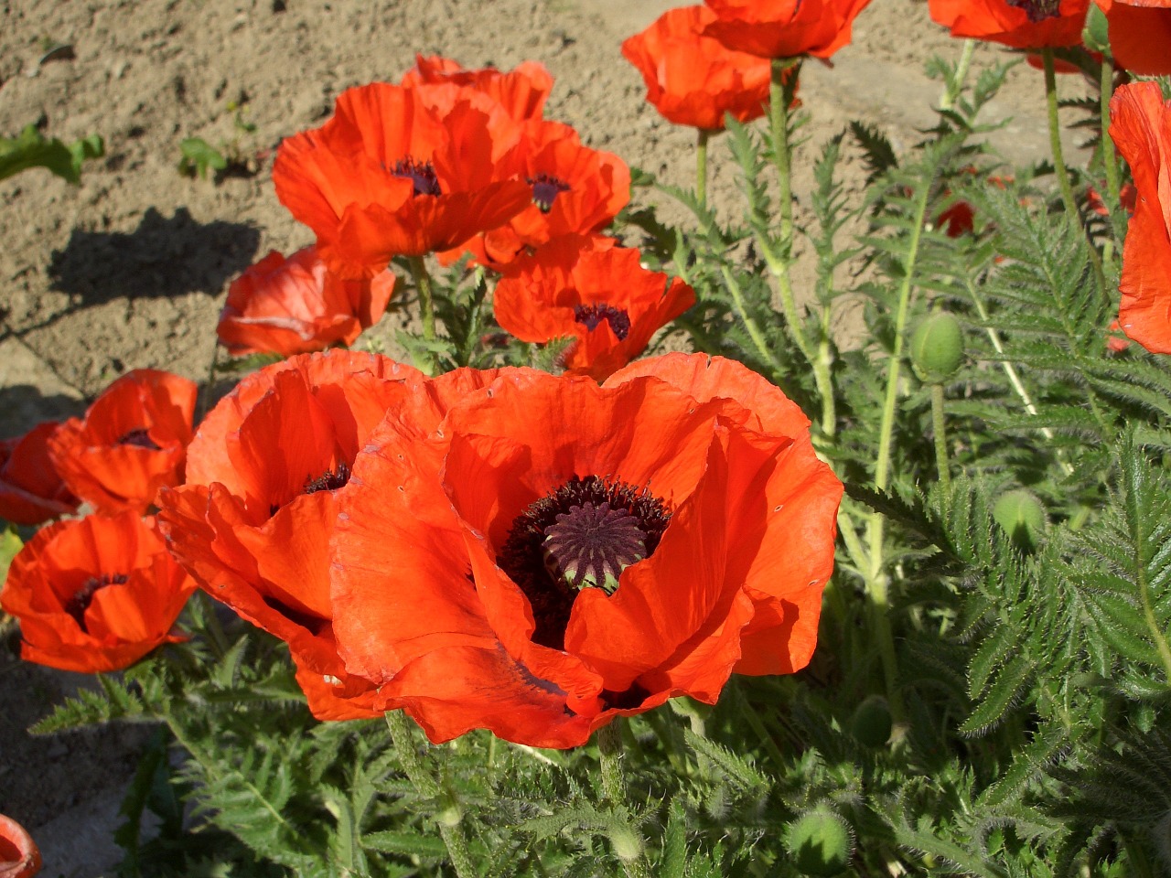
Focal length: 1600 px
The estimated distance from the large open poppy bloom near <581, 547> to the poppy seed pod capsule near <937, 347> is 22 cm.
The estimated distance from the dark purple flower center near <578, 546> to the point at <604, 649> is 5 cm.
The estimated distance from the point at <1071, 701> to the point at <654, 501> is 18 cm.
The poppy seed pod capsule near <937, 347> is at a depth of 61 cm.
